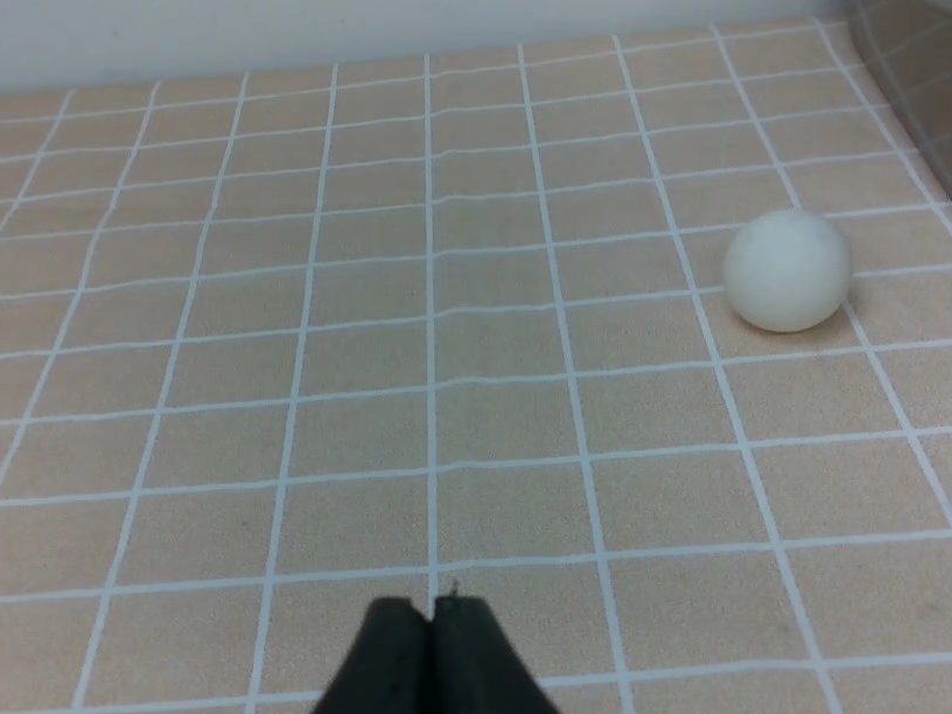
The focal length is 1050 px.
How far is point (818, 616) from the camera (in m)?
0.270
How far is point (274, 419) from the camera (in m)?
0.352
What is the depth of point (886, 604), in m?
0.270
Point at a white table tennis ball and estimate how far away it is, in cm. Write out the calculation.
Pixel: (789, 259)
Endpoints: (788, 210), (788, 331)
Span in the image = 331 - 210 = 121 px
True span ≈ 3.9 cm
Depth = focal length · true span / span in the image = 1050 · 3.9 / 121 = 33.8 cm
